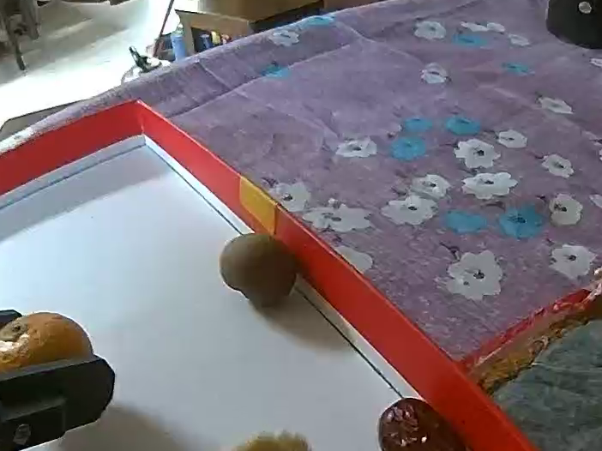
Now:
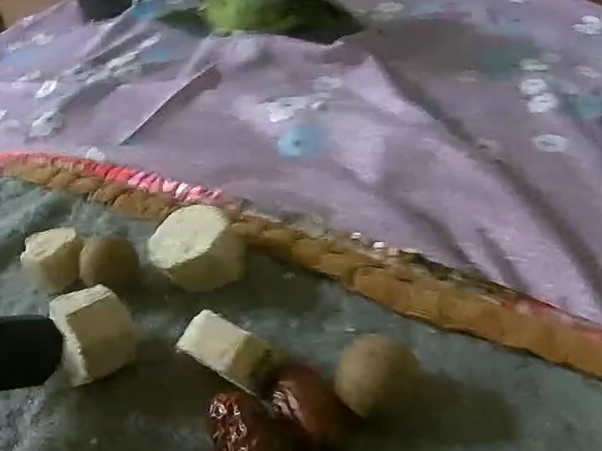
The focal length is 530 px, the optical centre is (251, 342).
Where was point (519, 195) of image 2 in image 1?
out of view
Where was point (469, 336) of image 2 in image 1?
out of view
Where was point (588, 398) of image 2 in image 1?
out of view
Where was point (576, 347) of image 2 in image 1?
out of view
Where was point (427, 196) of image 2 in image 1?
out of view
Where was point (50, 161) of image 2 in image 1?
out of view
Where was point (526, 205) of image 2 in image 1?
out of view
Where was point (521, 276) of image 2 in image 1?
out of view
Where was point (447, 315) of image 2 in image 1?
out of view
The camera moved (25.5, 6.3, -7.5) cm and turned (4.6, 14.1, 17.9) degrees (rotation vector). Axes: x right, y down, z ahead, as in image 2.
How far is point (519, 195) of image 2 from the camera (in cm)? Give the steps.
Match in image 1: out of view, so can't triangulate
Depth ≈ 17.9 cm
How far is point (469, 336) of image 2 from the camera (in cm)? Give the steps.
Match in image 1: out of view, so can't triangulate
Depth ≈ 14.8 cm
